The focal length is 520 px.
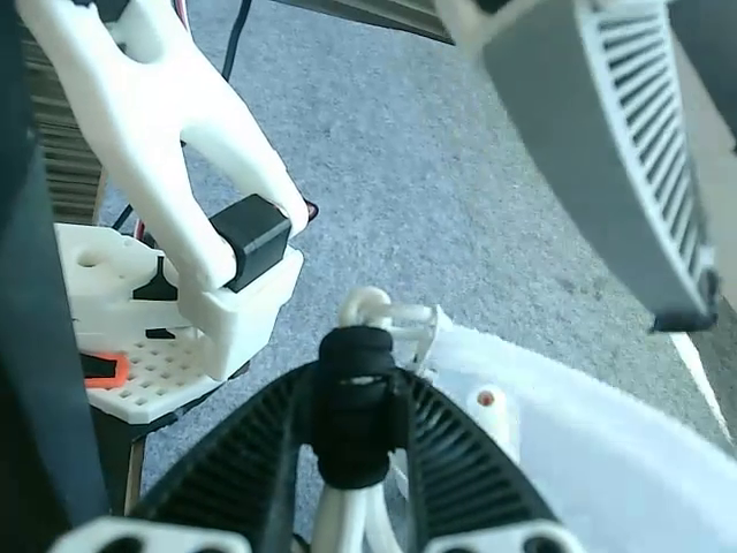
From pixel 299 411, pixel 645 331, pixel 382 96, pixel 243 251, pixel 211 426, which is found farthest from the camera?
pixel 382 96

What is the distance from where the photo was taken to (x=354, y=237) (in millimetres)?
408

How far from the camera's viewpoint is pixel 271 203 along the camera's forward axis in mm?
237

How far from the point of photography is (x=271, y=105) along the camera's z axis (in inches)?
18.67

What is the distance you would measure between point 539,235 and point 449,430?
41.7cm

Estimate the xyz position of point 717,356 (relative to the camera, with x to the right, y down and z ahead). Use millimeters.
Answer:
(305, 72, 472)

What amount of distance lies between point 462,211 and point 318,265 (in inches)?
6.33

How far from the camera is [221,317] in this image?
23.0cm

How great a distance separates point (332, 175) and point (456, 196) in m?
0.119

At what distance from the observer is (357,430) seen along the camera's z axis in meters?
0.117

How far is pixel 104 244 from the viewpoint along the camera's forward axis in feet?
0.820

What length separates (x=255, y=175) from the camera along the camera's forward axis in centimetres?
22.9

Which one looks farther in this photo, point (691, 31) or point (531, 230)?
point (531, 230)

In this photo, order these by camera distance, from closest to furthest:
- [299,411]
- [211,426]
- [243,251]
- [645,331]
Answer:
[299,411] → [243,251] → [211,426] → [645,331]

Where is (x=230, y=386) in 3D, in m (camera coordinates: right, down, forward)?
(-0.087, 0.063, 0.301)

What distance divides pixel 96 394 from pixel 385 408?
0.662ft

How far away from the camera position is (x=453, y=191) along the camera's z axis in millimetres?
486

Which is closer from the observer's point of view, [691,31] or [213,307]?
[691,31]

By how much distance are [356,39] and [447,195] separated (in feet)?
0.802

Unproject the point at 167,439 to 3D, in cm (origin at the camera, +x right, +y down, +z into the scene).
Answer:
(-11.3, 8.5, 27.4)

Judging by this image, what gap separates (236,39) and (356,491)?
19.97 inches

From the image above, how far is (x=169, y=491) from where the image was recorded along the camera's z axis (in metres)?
0.083

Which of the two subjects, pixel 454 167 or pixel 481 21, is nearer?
pixel 481 21
